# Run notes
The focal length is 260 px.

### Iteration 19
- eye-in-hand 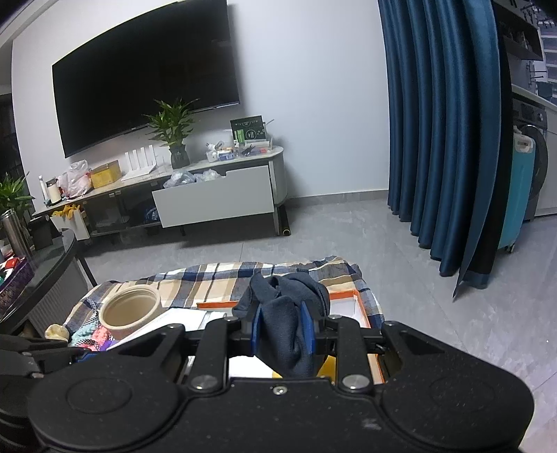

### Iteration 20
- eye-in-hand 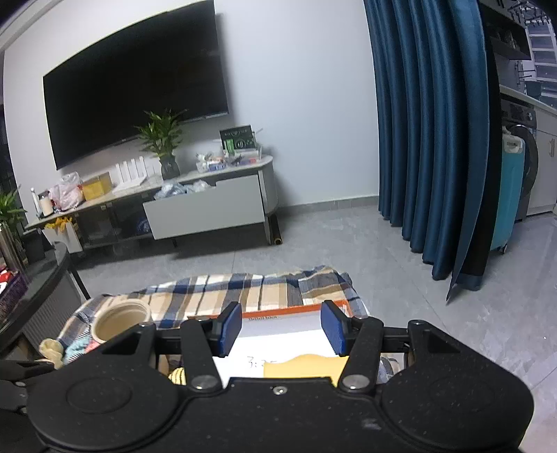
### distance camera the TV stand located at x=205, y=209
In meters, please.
Approximately 1.23 m

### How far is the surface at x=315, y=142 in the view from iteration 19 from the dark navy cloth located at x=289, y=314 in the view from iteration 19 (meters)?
Approximately 1.62 m

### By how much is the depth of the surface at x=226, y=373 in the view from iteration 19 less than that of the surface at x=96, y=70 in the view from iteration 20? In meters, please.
1.05 m

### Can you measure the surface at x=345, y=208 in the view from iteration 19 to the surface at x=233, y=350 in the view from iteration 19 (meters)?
Approximately 1.68 m

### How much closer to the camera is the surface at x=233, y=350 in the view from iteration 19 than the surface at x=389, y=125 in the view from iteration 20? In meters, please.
1.18 m

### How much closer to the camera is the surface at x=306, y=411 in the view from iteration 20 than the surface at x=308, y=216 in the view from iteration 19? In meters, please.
1.58 m

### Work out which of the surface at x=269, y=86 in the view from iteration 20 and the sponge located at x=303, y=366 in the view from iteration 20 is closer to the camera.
The sponge located at x=303, y=366 in the view from iteration 20

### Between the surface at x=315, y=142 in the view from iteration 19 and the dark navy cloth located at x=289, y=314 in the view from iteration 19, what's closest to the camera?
The dark navy cloth located at x=289, y=314 in the view from iteration 19

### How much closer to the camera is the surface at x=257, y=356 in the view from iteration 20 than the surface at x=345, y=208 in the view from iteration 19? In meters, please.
1.36 m

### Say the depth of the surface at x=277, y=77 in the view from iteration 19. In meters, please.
Approximately 1.35 m

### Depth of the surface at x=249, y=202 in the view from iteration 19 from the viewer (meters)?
Approximately 1.25 m

